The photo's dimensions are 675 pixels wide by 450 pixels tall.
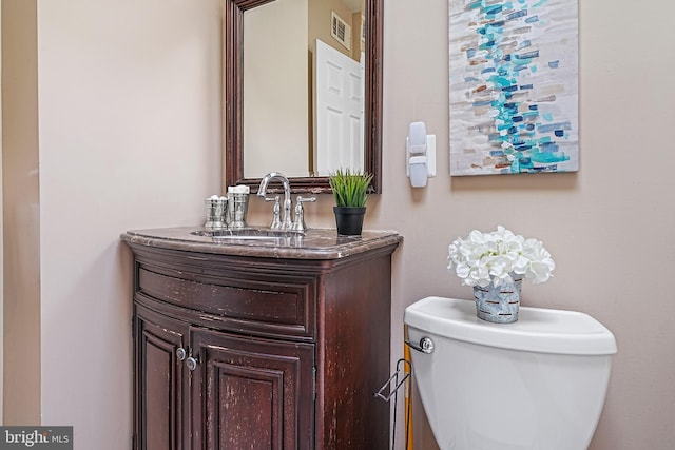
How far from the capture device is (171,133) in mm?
1384

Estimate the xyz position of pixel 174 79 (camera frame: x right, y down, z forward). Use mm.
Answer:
(-601, -537, 1388)

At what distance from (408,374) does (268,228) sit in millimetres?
717

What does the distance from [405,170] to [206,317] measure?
715 millimetres

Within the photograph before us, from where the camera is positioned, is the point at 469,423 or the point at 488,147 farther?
the point at 488,147

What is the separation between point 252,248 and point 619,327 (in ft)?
2.97

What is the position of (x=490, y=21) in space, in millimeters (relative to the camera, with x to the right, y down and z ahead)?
(423, -561, 1036)

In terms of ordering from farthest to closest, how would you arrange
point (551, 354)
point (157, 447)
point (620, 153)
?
1. point (157, 447)
2. point (620, 153)
3. point (551, 354)

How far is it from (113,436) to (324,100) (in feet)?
4.33

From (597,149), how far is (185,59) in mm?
1385

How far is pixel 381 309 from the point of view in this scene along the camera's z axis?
44.0 inches

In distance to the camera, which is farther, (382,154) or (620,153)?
(382,154)

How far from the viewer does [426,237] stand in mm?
1146

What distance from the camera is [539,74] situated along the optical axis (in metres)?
0.98

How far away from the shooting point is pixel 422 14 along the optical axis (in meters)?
1.15

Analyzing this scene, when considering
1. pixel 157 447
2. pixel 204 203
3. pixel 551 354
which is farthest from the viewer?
pixel 204 203

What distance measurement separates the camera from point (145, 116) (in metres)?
1.30

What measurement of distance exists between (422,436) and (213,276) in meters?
0.79

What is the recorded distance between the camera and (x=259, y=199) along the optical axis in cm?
150

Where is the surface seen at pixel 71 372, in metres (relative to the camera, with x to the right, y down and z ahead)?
(-0.80, 0.44, 1.13)

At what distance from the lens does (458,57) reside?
108 centimetres

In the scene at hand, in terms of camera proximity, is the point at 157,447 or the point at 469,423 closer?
the point at 469,423

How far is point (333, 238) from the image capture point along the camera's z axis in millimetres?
1050
